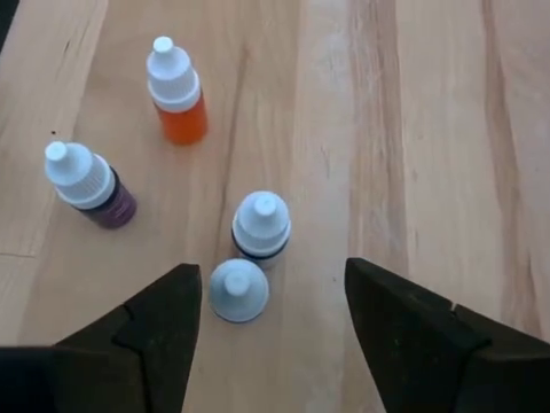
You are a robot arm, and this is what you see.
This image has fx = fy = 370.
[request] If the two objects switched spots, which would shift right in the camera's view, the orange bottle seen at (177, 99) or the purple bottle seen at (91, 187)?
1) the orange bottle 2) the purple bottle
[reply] 2
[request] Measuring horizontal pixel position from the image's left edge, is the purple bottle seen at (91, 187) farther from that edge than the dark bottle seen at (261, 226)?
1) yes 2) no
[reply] 2
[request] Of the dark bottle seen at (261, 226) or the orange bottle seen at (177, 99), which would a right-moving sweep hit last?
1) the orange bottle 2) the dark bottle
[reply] 2
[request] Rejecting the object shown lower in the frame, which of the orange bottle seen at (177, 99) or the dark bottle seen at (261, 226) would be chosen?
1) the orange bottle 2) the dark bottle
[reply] 1
